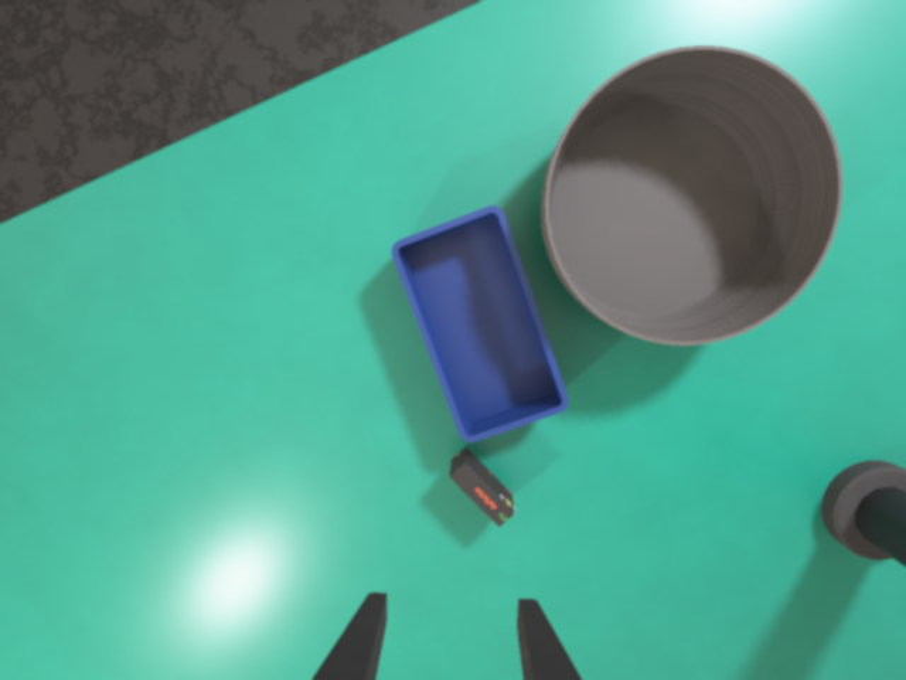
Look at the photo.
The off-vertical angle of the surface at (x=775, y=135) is 10 degrees.
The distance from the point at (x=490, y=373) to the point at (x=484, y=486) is 102 millimeters.
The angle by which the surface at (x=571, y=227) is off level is 0 degrees.
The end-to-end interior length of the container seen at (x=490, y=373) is 171 millimeters.
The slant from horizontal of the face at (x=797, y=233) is 84 degrees.
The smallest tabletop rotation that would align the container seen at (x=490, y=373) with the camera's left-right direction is 70 degrees.
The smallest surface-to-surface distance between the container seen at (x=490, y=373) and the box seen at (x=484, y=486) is 21 millimeters.
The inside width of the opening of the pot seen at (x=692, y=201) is 206 millimeters.
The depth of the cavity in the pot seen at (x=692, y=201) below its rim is 83 millimeters.
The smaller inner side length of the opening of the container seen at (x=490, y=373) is 87 millimeters.
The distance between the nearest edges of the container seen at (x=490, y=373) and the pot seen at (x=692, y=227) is 22 millimeters.
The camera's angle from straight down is 8 degrees.
